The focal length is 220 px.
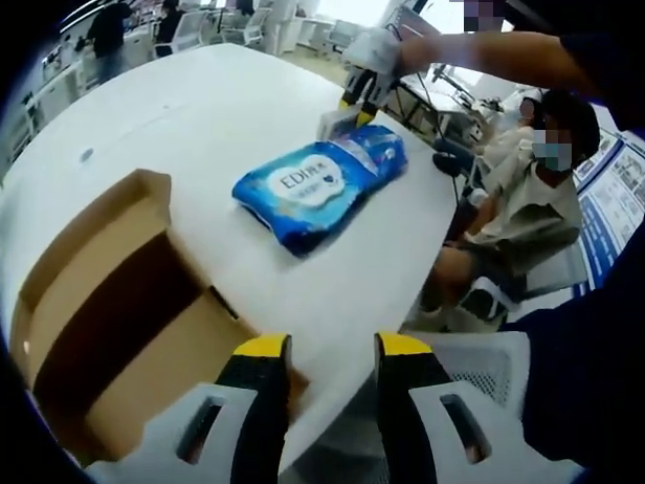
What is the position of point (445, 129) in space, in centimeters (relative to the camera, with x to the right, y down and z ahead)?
(104.3, -96.4, 150.0)

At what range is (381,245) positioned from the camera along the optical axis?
0.993 feet

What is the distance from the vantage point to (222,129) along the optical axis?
33.3 centimetres

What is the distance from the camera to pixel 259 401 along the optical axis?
5.6cm

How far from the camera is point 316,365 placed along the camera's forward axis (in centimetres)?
20.5

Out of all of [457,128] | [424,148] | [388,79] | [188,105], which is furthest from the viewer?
[457,128]

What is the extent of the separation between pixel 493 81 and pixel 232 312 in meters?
4.467

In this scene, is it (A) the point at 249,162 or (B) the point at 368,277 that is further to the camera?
(A) the point at 249,162

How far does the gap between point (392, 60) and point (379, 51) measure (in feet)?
0.099

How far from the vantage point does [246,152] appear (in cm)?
31.9

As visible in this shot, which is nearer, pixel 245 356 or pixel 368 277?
pixel 245 356

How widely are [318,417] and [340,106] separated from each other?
18.69 inches

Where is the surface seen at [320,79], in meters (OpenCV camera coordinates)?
(-0.012, -0.515, 0.564)

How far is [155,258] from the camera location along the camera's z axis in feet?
0.473

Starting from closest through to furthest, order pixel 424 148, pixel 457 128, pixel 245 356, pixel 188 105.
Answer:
pixel 245 356
pixel 188 105
pixel 424 148
pixel 457 128

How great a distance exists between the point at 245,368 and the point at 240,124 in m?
0.406

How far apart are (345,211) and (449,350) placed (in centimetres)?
20.4

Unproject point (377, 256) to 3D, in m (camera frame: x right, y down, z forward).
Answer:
(0.074, 0.019, 0.292)

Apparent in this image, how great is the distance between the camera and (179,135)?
11.84 inches

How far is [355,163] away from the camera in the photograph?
1.034ft

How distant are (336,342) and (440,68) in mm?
1794

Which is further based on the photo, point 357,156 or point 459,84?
point 459,84

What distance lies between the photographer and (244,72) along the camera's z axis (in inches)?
18.91
